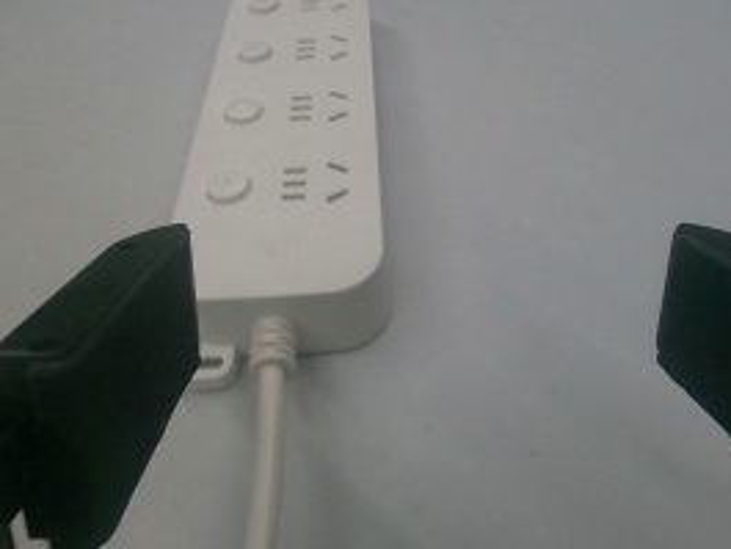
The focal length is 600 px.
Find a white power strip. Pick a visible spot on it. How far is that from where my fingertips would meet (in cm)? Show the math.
Where the fingertips would meet: at (410, 252), depth ≈ 11.2 cm
White power strip: at (279, 186), depth ≈ 19.8 cm
Ahead = object depth − fingertip depth = 19.8 − 11.2 = 8.6 cm
Right of the fingertips ≈ -3.6 cm
Down from the fingertips ≈ -1.7 cm
Straight-line distance = √(ahead² + right² + down²) = √(8.6² + (-3.6)² + (-1.7)²) = 9.5 cm
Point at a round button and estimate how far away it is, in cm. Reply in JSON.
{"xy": [227, 186], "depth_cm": 19.7}
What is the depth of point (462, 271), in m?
0.213
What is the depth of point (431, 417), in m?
0.176
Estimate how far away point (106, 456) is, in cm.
6.8
